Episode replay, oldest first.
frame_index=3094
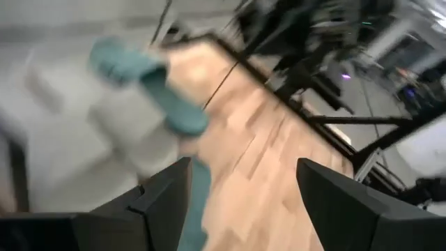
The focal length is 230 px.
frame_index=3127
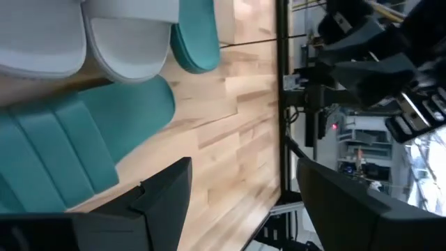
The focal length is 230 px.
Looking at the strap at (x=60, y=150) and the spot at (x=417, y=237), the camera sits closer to the spot at (x=417, y=237).
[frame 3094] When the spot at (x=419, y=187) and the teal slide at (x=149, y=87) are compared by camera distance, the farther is the spot at (x=419, y=187).
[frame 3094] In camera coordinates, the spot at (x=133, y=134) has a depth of 30.8 cm.
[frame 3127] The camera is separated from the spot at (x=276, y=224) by 93.1 cm.
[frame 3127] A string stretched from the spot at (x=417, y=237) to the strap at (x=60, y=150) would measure 23.8 cm.
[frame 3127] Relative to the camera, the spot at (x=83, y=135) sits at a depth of 20.4 cm.
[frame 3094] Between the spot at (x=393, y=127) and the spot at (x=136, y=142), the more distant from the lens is the spot at (x=393, y=127).
